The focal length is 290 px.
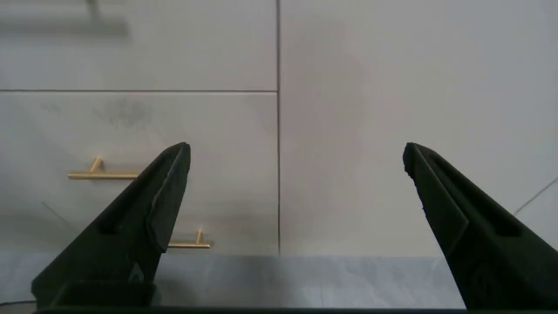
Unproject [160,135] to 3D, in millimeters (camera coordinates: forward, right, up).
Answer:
(379, -155, 27)

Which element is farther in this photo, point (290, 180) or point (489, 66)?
point (290, 180)

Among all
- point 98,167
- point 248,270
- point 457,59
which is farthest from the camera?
point 248,270

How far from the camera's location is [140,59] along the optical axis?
0.953ft

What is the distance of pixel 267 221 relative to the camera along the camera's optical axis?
22.82 inches

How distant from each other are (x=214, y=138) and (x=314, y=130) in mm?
134

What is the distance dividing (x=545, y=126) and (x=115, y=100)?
1.756ft

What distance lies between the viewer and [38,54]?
0.286m

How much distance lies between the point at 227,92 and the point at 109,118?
0.159 m

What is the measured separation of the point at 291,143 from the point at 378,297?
54.4 cm

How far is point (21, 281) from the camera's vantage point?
0.767 metres

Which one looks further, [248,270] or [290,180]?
[248,270]

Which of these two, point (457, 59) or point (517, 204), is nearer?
point (457, 59)

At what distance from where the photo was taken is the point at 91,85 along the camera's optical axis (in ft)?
1.037

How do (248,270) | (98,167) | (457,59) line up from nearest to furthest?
(457,59)
(98,167)
(248,270)

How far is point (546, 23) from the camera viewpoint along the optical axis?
259 millimetres

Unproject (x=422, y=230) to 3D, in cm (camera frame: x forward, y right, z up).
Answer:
(60.3, 31.0, -15.9)

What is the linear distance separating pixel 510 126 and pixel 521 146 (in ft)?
0.190

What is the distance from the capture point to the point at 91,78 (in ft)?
1.013

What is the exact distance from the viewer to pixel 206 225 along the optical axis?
1.968ft

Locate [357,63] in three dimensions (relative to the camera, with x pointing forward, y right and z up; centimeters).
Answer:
(29.5, 8.4, 9.6)

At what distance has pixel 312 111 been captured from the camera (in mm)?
347

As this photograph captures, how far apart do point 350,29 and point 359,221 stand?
1.356 ft
